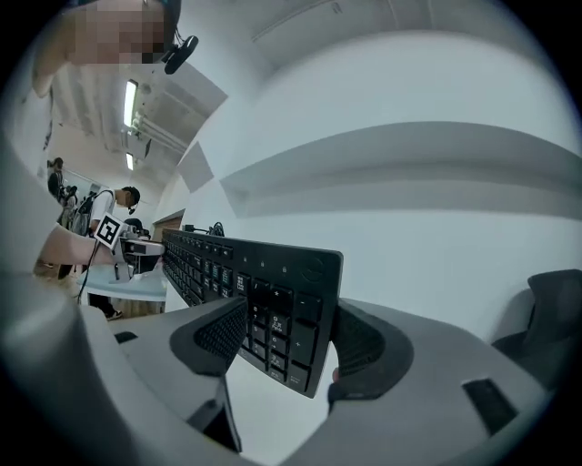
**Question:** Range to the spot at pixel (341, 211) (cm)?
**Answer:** roughly 41.8 cm

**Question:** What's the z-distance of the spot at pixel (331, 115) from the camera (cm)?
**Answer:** roughly 31.8 cm

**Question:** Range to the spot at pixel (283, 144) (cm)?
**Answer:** roughly 40.3 cm

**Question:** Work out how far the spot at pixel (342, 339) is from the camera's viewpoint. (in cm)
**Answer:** roughly 7.6 cm

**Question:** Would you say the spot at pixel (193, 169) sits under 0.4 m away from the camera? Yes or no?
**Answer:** no

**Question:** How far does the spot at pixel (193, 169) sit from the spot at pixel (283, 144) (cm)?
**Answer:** roughly 59.4 cm

